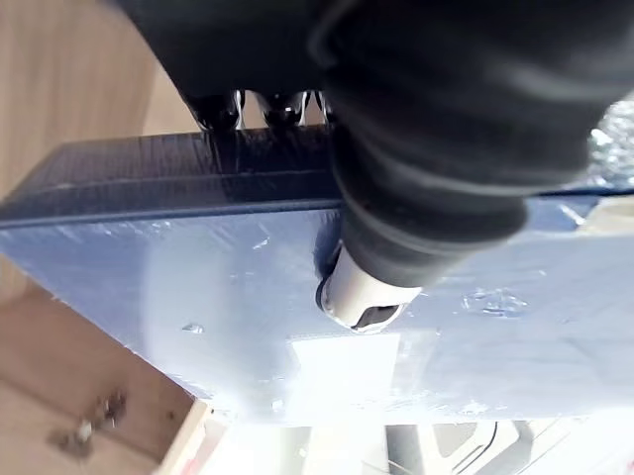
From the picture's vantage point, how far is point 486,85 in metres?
0.04

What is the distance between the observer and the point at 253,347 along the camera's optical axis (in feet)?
0.48

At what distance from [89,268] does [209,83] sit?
6.4 centimetres

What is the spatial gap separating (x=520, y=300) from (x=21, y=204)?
166 millimetres

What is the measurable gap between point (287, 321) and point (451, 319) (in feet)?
0.23

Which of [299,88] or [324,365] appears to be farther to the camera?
[324,365]

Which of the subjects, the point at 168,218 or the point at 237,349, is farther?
the point at 237,349

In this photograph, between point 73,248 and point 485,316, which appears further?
point 485,316

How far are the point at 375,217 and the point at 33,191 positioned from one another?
9.4 cm

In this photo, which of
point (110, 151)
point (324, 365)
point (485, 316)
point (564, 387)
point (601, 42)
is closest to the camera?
point (601, 42)

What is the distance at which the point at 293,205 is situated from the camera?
8.1 cm

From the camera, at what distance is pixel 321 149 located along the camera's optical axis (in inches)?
3.65

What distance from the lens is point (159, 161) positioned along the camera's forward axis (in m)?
0.09

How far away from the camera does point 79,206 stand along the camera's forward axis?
78mm

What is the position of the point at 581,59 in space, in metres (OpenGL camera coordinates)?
(0.031, 0.023, -0.037)

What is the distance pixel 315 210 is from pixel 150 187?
4.6 centimetres

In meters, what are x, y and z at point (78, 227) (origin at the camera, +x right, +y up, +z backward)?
(-0.064, 0.005, -0.077)

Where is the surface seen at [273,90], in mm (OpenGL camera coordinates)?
(-13, 40, -76)

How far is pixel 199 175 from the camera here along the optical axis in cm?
8.8

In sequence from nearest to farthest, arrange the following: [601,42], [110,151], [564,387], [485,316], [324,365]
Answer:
[601,42], [110,151], [485,316], [324,365], [564,387]

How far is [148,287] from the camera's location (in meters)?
0.11

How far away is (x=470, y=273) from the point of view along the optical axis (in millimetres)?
104

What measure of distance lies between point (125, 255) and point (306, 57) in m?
0.07
